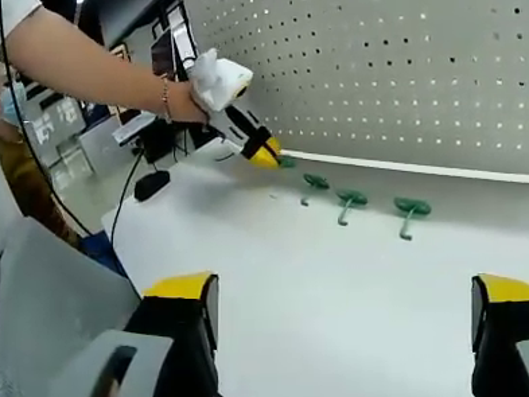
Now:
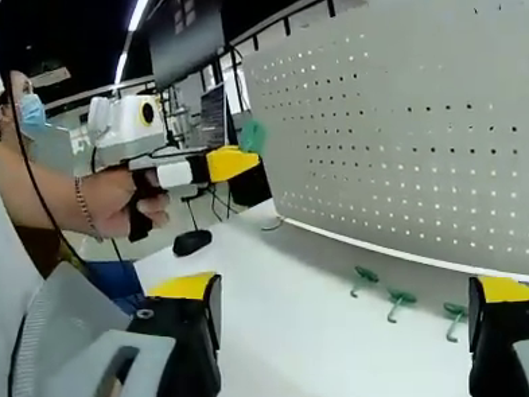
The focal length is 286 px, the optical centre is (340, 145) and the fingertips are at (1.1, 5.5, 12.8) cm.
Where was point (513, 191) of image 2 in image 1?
[476, 100]
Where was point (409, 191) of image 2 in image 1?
[369, 107]
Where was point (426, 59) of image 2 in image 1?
out of view
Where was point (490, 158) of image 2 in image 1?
[450, 67]
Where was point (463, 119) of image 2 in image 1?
[418, 30]
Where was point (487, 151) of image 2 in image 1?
[446, 60]
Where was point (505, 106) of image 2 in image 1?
[460, 16]
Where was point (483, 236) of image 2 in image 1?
[448, 147]
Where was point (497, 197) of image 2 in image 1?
[459, 106]
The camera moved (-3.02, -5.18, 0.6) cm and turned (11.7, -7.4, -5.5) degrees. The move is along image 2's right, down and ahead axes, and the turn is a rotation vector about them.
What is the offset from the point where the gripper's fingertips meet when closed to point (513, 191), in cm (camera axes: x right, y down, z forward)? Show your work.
Same point in image 1: (476, 100)
Lens distortion: too large to triangulate
Depth by eye ≈ 28.1 cm
Right of the camera ≈ 19.9 cm
Down from the camera ≈ 5.3 cm
Offset = (right, down, depth) - fingertips = (19.9, 5.3, 28.1) - (1.1, 5.5, 12.8) = (18.8, -0.2, 15.3) cm
Would closing now pinch that exact spot? no
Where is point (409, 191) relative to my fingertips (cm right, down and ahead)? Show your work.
Same point in image 1: (369, 107)
Lens distortion: too large to triangulate
Depth by eye ≈ 38.0 cm
Right of the camera ≈ 9.6 cm
Down from the camera ≈ 6.4 cm
Offset = (right, down, depth) - fingertips = (9.6, 6.4, 38.0) - (1.1, 5.5, 12.8) = (8.5, 0.9, 25.2) cm
Would closing now pinch that exact spot? no
